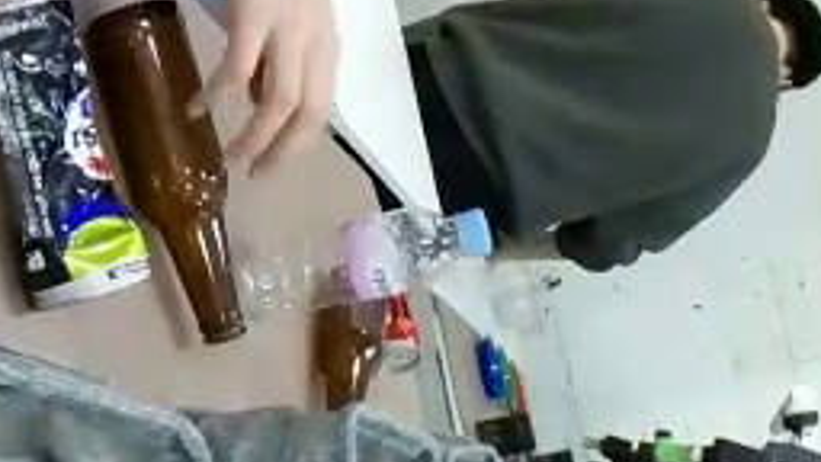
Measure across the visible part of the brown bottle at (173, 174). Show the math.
Physical size ≈ 19.3 cm
Endpoints: (126, 7), (221, 340)
Apparent size = sqrt((221 - 126)^2 + (340 - 7)^2) = 346 px
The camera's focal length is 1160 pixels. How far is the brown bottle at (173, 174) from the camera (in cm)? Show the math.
Distance from the camera = focal length * physical size / apparent size = 1160 * 19.3 / 346 = 64.7 cm
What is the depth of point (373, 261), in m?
0.758
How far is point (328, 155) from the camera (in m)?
1.095
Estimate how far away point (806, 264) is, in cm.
388.4
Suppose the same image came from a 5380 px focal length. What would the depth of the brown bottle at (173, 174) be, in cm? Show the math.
Distance from the camera = focal length * physical size / apparent size = 5380 * 19.3 / 346 = 300.1 cm
